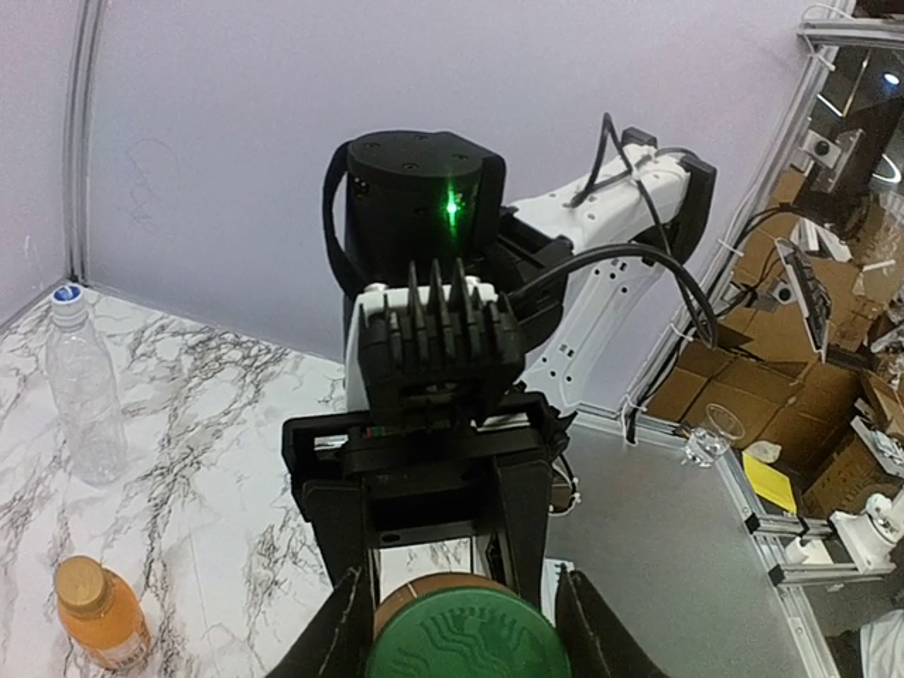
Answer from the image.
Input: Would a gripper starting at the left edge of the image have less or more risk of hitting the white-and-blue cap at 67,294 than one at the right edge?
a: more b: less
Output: a
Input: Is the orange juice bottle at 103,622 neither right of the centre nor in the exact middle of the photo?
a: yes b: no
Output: a
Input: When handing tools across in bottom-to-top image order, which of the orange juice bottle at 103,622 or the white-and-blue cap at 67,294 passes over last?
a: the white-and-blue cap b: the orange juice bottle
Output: a
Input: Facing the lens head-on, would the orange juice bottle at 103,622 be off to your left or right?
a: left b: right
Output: b
